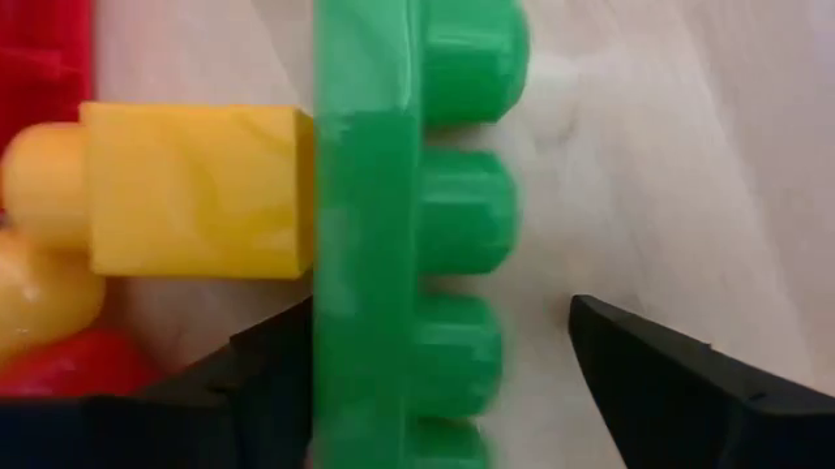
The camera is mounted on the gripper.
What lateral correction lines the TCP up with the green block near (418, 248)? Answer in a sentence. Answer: The lateral move that lines the hand up with the green block near (418, 248) is 0.4 inches to the left.
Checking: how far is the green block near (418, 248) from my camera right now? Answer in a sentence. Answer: Seen from the camera, the green block near (418, 248) lies at a depth of 3.0 inches.
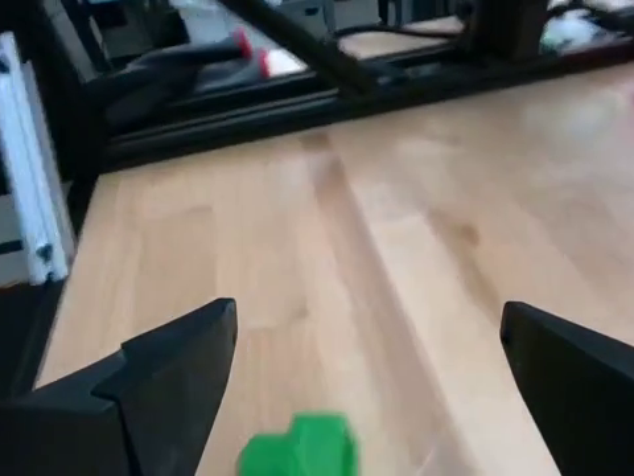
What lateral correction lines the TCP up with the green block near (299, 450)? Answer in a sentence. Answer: The lateral move that lines the hand up with the green block near (299, 450) is 0.9 inches to the left.
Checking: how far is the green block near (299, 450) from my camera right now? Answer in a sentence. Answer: Seen from the camera, the green block near (299, 450) lies at a depth of 5.7 inches.
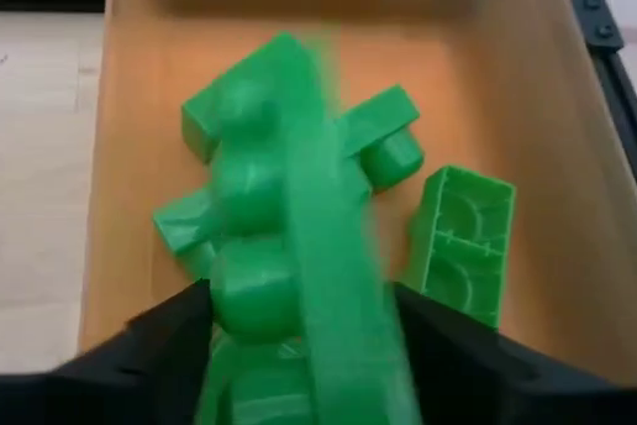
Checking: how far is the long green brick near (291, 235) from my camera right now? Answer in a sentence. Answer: Seen from the camera, the long green brick near (291, 235) lies at a depth of 4.1 inches.
